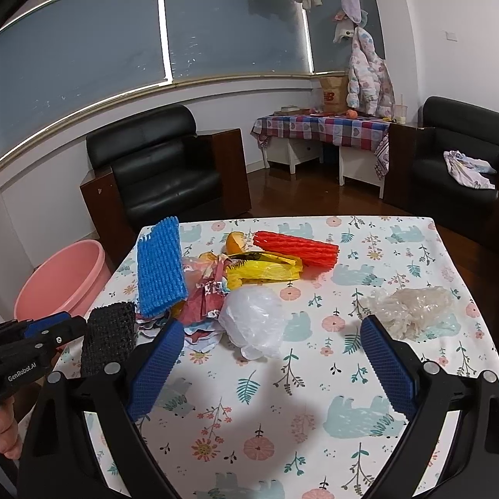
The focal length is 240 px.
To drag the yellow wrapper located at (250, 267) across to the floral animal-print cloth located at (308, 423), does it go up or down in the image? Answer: down
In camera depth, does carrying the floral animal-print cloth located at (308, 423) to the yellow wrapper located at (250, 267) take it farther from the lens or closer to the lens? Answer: farther
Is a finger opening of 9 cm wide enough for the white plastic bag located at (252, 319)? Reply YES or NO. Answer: YES
